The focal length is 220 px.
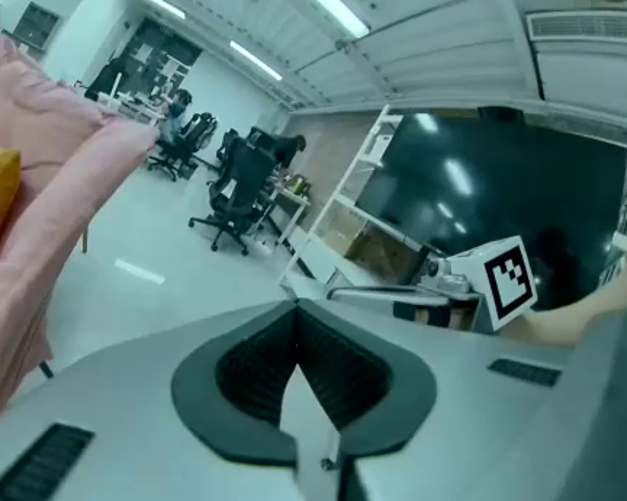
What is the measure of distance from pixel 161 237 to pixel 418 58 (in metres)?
3.178

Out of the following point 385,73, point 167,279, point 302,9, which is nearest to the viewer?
point 167,279

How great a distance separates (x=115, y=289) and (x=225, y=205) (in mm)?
1115

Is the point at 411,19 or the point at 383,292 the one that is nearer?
the point at 383,292

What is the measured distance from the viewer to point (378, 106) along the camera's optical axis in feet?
8.814

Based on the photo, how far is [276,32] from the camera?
236.2 cm

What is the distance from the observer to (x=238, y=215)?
1.828 meters

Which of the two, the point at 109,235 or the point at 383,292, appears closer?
the point at 383,292

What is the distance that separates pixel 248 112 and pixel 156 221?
3.650 meters

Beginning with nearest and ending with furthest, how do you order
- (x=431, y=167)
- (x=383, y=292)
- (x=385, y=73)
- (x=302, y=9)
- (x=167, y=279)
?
1. (x=383, y=292)
2. (x=431, y=167)
3. (x=167, y=279)
4. (x=302, y=9)
5. (x=385, y=73)

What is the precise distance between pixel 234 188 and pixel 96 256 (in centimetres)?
115.5

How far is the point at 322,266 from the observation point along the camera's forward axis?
2.633 metres

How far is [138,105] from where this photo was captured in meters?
1.601

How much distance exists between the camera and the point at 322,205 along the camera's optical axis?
304.0 cm

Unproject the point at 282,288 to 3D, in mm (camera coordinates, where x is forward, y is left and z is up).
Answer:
(2081, 289, -360)

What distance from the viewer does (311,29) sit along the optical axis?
2039 millimetres

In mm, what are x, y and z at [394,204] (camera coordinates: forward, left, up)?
(1144, -441, 240)

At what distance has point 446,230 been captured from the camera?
91.8 centimetres

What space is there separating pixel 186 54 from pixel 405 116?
5039 mm

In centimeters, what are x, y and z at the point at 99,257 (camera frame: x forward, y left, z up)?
(91.4, 116.2, -10.8)

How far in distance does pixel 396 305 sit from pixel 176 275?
1.480m

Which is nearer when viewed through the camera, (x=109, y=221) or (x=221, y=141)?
(x=109, y=221)

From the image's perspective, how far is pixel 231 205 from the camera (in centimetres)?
176.9
